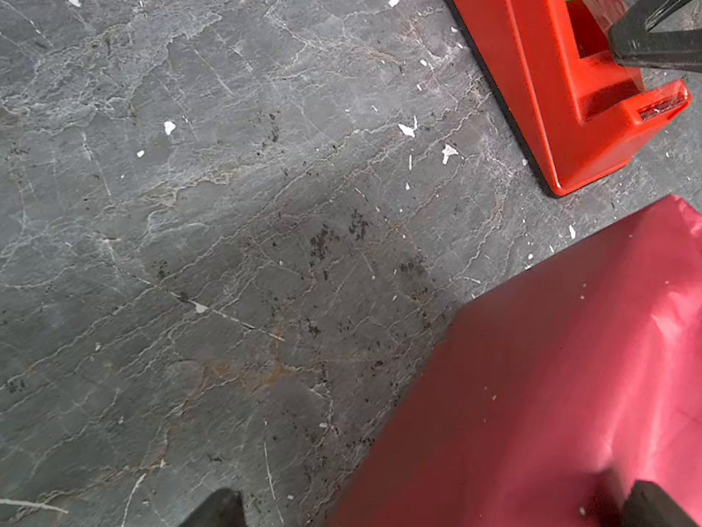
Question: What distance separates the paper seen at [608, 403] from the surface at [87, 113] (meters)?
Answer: 0.23 m.

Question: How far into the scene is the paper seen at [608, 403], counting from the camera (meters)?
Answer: 0.09 m.

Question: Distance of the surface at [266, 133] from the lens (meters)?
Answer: 0.24 m.

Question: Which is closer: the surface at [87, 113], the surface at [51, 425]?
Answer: The surface at [51, 425].

